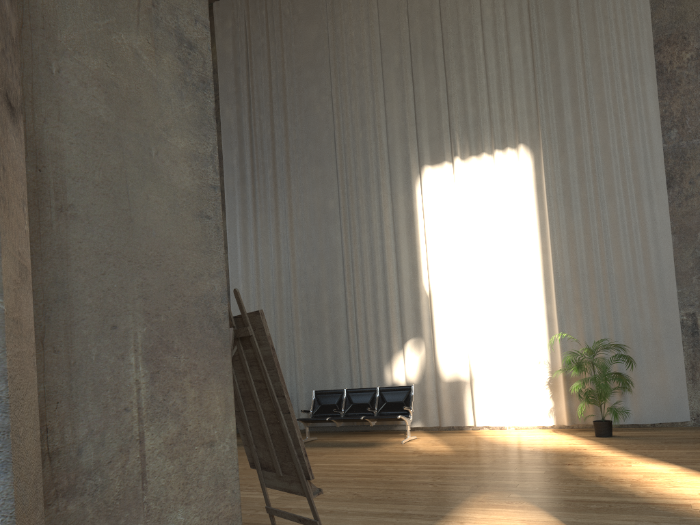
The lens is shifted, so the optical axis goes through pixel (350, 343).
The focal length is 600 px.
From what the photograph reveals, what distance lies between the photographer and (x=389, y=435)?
32.9 feet

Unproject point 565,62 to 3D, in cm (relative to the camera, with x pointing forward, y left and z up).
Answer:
(905, -325, 424)

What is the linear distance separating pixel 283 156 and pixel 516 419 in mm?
6366

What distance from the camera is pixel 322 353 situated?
10.9 metres

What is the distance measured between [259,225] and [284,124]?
195 centimetres

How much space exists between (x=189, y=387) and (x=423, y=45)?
30.5 ft

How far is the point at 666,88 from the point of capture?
859cm

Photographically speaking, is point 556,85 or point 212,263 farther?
point 556,85

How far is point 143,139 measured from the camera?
249 centimetres

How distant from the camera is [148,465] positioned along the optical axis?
2375mm

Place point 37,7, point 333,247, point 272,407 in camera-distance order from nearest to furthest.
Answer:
point 37,7, point 272,407, point 333,247

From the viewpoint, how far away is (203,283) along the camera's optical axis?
2754mm

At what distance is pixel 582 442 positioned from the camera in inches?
305

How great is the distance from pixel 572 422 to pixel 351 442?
3.35 metres

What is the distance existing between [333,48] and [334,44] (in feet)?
0.34

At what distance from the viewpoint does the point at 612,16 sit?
8.77 m

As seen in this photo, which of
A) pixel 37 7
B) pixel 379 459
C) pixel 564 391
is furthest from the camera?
pixel 564 391

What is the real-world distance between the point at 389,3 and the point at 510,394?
22.9 ft

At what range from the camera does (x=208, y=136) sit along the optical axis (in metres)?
2.87

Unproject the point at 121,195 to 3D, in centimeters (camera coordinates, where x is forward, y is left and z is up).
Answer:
(236, 90, 58)

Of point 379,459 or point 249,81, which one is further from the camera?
point 249,81

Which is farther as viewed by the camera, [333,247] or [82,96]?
[333,247]

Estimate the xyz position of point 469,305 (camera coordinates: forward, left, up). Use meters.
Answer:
(9.66, -1.92, 0.61)
